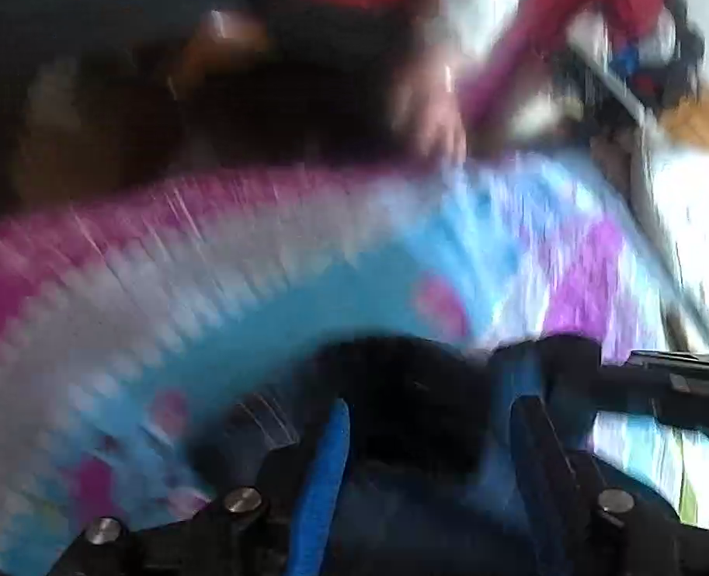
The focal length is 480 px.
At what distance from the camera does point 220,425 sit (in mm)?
142

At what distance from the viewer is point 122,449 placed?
12.4cm

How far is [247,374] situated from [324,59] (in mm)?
488

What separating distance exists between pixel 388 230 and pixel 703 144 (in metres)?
1.706

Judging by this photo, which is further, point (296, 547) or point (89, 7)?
point (89, 7)

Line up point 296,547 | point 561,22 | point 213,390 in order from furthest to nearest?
point 561,22
point 213,390
point 296,547

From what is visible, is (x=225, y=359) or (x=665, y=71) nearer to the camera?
(x=225, y=359)

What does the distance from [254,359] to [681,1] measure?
184.9 cm

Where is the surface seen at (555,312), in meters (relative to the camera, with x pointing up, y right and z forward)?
(-0.019, 0.158, 0.355)

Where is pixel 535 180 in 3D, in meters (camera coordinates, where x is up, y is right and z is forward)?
(0.140, 0.230, 0.574)

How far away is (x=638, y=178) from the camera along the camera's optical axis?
3.656 feet

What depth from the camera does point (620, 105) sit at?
113.8 centimetres

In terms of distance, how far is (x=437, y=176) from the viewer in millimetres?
368

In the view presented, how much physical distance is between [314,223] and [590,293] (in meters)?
0.333

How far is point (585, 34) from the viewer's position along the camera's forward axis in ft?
3.441

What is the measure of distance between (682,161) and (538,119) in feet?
1.458

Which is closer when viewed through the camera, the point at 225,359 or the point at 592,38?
the point at 225,359

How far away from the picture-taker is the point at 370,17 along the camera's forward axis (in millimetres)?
498

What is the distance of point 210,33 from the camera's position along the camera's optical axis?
0.498 meters

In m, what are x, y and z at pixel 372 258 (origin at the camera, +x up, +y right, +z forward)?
(0.015, 0.009, 0.245)

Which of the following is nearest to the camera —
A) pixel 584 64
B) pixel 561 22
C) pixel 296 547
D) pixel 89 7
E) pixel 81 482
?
pixel 296 547

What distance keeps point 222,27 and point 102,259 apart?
455mm

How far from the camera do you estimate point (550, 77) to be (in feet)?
3.299
